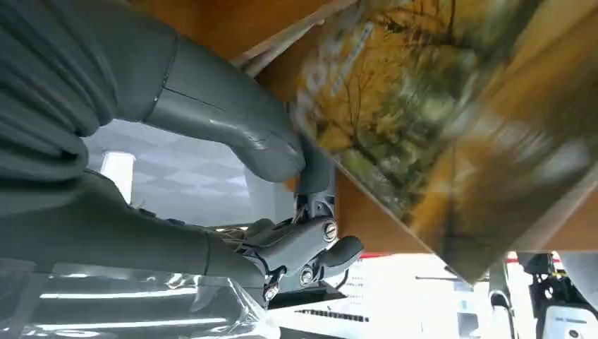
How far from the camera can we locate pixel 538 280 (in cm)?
152.7

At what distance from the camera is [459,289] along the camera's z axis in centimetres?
504.3

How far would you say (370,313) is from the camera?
493.2cm

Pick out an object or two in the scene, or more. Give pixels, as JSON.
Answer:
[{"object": "yellow-green card", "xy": [395, 106]}]

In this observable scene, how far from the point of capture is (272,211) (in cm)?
113.3

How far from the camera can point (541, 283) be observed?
4.996ft

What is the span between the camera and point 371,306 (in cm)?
495.4

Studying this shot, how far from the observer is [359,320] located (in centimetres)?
499.8
